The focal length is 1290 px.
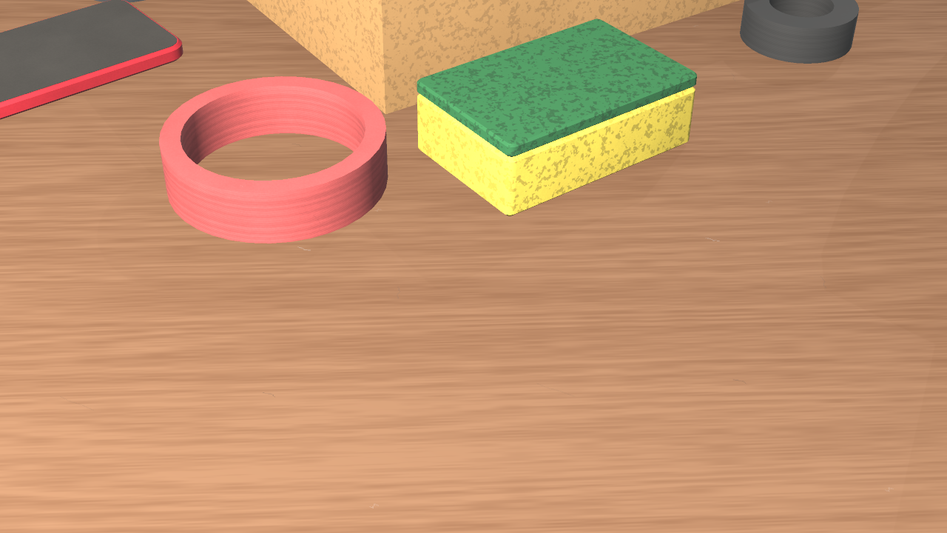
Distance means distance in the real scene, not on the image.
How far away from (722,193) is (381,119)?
147mm

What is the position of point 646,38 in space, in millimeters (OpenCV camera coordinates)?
(88, -116, 657)

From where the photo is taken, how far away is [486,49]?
609 millimetres

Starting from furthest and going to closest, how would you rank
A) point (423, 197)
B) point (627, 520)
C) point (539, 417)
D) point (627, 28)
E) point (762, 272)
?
point (627, 28) → point (423, 197) → point (762, 272) → point (539, 417) → point (627, 520)

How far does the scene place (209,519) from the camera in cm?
39.7

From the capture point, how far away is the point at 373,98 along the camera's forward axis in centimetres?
60.0

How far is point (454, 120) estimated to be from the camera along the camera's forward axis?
1.756 feet

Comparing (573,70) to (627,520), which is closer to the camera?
(627,520)

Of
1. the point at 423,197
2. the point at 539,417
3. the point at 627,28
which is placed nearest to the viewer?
the point at 539,417

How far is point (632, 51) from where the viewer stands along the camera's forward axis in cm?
57.1

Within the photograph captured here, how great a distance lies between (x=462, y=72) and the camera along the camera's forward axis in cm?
55.3

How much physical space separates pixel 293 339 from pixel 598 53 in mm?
198

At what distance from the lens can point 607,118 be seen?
0.53m

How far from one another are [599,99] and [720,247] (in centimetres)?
8.0

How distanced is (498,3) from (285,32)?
123mm

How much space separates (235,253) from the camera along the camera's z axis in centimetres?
50.7

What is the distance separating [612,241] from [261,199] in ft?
0.46

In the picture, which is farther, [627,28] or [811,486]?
[627,28]

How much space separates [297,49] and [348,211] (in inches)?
6.15

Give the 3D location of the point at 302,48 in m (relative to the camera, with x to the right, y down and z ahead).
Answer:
(-0.085, -0.109, 0.646)

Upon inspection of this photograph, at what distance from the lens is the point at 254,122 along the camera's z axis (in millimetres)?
574

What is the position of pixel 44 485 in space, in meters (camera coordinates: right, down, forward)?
(-0.135, 0.069, 0.408)
